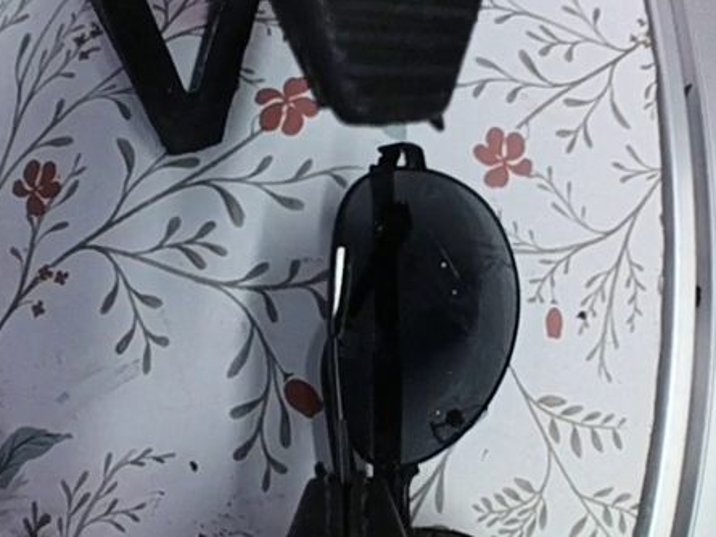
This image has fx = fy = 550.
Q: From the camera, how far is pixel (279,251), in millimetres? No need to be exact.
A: 138 mm
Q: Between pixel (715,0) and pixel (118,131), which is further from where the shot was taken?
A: Pixel (715,0)
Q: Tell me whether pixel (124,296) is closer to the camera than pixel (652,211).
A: Yes
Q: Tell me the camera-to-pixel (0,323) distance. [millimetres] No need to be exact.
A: 124 mm
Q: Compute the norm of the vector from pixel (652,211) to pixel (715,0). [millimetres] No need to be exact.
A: 116 mm
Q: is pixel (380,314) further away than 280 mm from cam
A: No
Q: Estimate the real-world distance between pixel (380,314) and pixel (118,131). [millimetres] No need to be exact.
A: 89 mm
